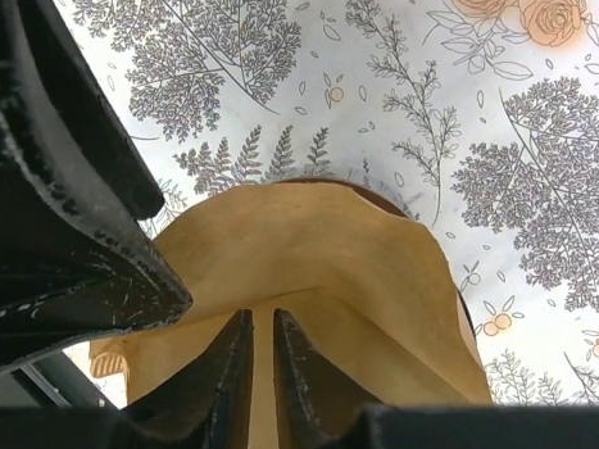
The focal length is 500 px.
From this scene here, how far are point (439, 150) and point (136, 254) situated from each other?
224 millimetres

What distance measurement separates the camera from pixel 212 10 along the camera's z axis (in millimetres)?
281

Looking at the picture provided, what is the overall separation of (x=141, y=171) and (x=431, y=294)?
0.276ft

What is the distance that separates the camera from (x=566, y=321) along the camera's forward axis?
11.71 inches

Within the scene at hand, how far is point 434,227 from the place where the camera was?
0.293 meters

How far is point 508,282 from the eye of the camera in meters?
0.296

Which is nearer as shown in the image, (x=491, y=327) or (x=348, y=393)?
(x=348, y=393)

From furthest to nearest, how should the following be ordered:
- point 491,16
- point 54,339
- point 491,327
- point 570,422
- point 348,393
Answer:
point 491,327 → point 491,16 → point 54,339 → point 348,393 → point 570,422

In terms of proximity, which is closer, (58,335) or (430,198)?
(58,335)

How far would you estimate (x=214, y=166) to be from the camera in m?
0.295

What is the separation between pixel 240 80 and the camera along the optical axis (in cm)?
28.6

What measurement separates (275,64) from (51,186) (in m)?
0.237

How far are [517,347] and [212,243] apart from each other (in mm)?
238

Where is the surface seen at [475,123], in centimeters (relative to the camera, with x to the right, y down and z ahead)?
(9.5, -5.4, 28.2)

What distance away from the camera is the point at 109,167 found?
0.417 ft

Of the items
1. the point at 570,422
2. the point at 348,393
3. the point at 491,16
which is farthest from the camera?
the point at 491,16

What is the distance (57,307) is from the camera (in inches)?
3.90

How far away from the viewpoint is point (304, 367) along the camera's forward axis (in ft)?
0.326

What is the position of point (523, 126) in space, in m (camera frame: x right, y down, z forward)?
(0.120, -0.052, 0.281)

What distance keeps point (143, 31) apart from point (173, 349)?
206 mm

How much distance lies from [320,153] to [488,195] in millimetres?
97

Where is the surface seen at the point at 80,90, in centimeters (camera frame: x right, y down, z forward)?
(-4.7, -2.9, 10.6)

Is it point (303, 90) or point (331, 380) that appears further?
point (303, 90)
